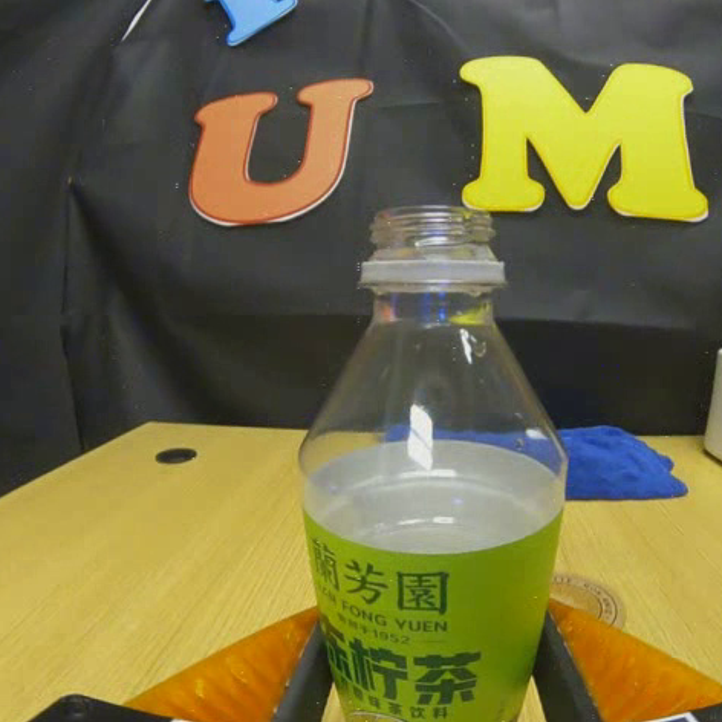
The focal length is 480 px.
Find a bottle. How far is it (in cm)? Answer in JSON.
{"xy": [430, 456], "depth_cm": 8.6}
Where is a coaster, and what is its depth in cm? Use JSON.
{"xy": [572, 589], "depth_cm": 29.8}
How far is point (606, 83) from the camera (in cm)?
49.7
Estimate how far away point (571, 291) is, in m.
0.572
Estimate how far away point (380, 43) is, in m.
0.549
